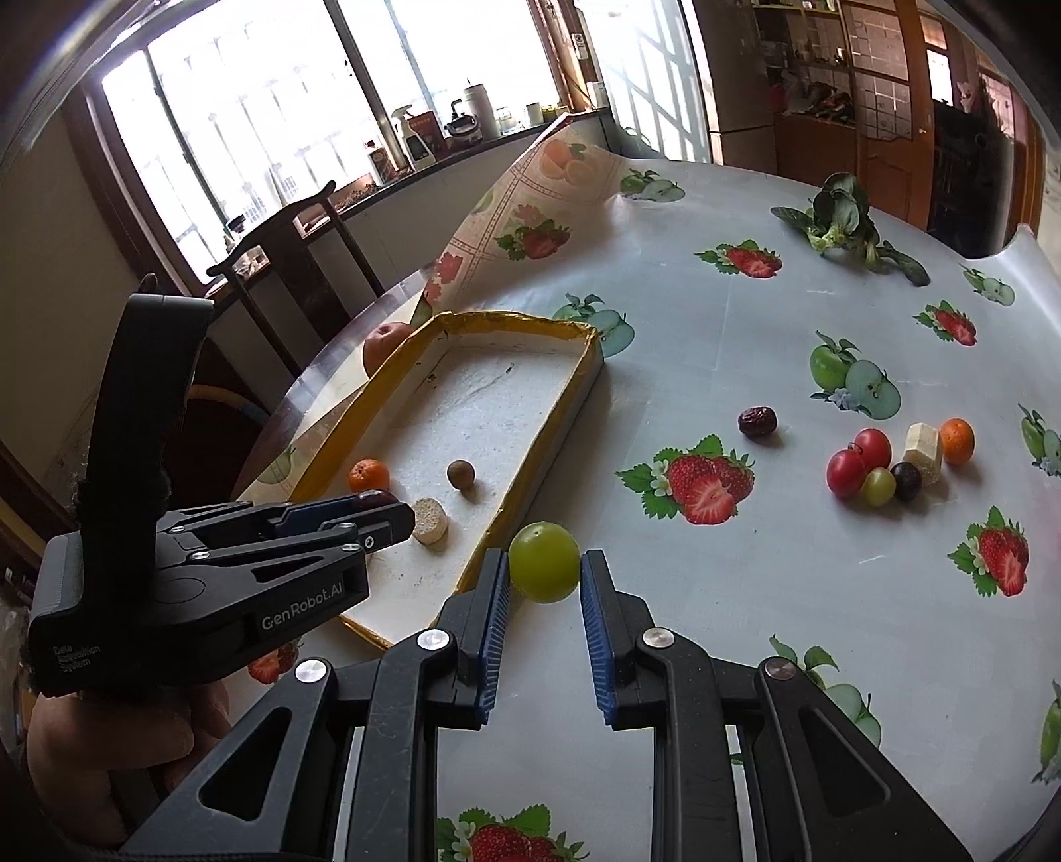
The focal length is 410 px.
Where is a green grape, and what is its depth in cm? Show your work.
Location: (546, 561)
Edge pixels: (545, 521), (545, 603)
Apparent size = 603 - 521 = 82 px
True size ≈ 2.6 cm
Distance from the camera = focal length · true size / apparent size = 410 · 2.6 / 82 = 13.0 cm
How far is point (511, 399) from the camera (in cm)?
36.2
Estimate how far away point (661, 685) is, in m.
0.07
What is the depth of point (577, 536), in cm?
26.6
